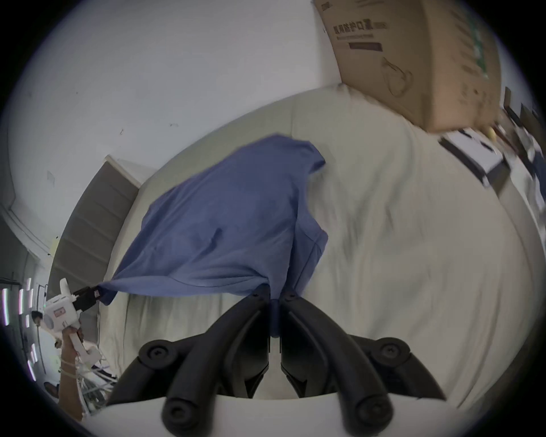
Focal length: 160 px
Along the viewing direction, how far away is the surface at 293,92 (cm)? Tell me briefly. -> It's 66.9 centimetres away.
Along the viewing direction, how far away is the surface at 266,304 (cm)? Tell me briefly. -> It's 8.6 centimetres away.
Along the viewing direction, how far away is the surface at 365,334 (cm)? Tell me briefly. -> It's 14.2 centimetres away.
